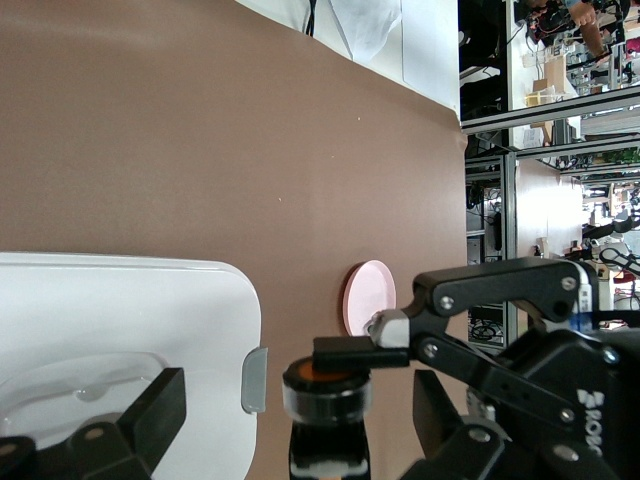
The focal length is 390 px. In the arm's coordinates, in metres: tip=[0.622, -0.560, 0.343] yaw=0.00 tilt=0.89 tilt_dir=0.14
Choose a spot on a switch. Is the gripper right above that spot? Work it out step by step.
Switch: at (325, 388)
Spot straight below the gripper: (109, 334)
Offset right in the image ≈ 0.016 m
Offset up in the image ≈ -0.003 m
Image right, in the arm's axes = (cos(yaw), sin(yaw)) = (cos(0.00), sin(0.00)) = (1.000, 0.000)
Image up, in the arm's axes = (-sin(yaw), cos(yaw)) = (0.000, 1.000)
Move = offset right · image right + offset up · image up = 0.016 · (1.000, 0.000) + (-0.003) · (0.000, 1.000) = (0.016, -0.003) m
Target = tip + move = (0.622, -0.560) + (0.016, -0.003) = (0.638, -0.563) m
Distance to move = √(0.016² + (-0.003)²) = 0.016 m
Lined up (within 0.02 m)? 0.016 < 0.02, so yes
